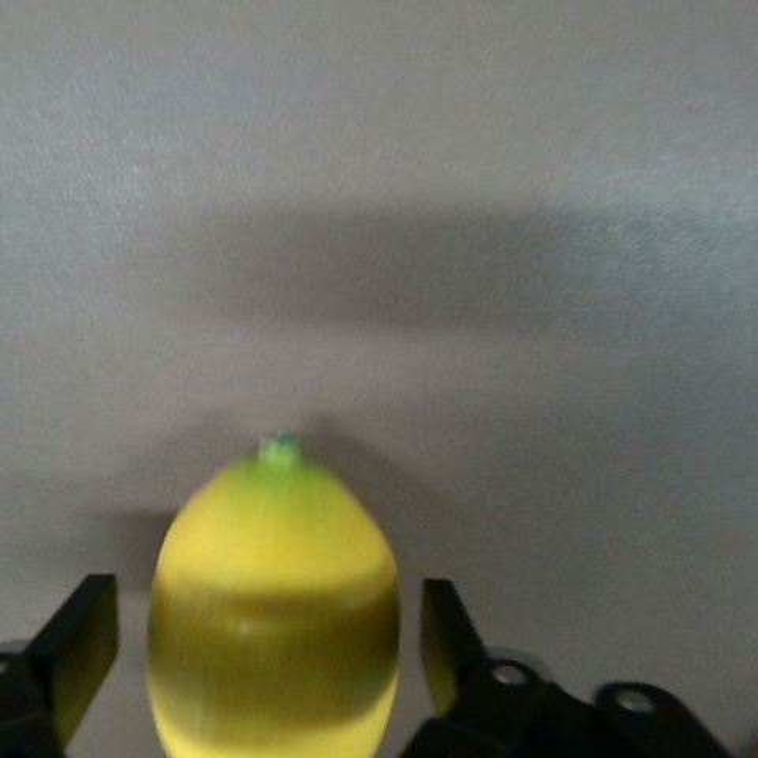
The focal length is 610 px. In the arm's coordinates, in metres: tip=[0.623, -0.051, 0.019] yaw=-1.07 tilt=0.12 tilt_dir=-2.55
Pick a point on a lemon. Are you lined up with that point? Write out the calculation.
Lemon: at (273, 607)
Going straight down, the gripper lands at: (269, 617)
Offset right in the picture ≈ 0.003 m
Offset up in the picture ≈ 0.024 m
Picture right, in the arm's axes = (cos(yaw), sin(yaw)) = (cos(-1.07), sin(-1.07)) = (0.480, -0.877)
Picture up, in the arm's axes = (-sin(yaw), cos(yaw)) = (0.877, 0.480)
Move = offset right × picture right + offset up × picture up = 0.003 × (0.480, -0.877) + 0.024 × (0.877, 0.480) = (0.022, 0.009) m
New position = tip + move = (0.623, -0.051) + (0.022, 0.009) = (0.645, -0.042) m
Distance to move = √(0.022² + 0.009²) = 0.024 m
Lined up (within 0.02 m)? 0.024 ≥ 0.02, so no
